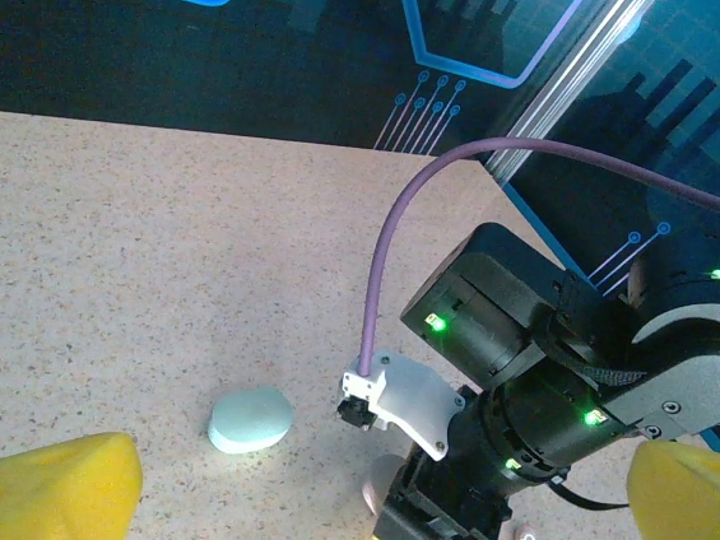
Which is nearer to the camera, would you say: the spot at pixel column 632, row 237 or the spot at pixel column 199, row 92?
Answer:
spot at pixel column 199, row 92
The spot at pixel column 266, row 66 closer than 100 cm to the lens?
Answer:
yes
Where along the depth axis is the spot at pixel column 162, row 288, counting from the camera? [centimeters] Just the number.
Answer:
42.0
